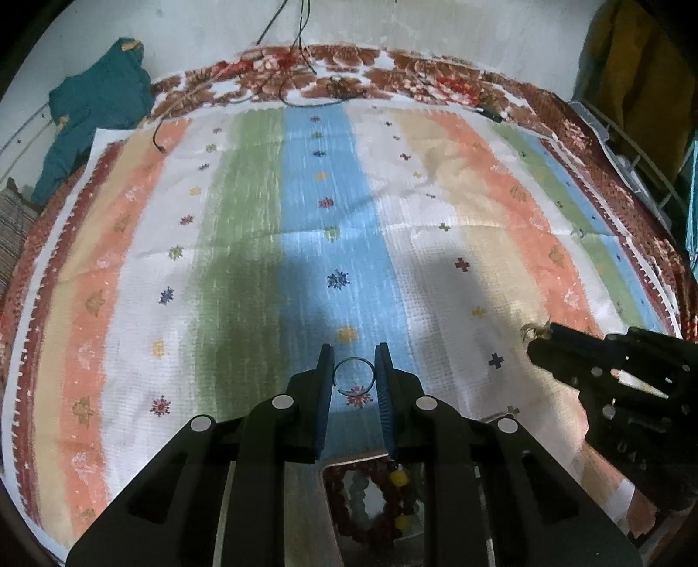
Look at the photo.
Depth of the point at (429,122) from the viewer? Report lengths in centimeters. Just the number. 48.4
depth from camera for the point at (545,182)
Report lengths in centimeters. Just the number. 44.0
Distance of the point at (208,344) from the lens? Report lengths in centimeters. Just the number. 21.8
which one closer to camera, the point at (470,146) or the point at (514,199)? point at (514,199)
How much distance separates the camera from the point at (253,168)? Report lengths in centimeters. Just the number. 35.2
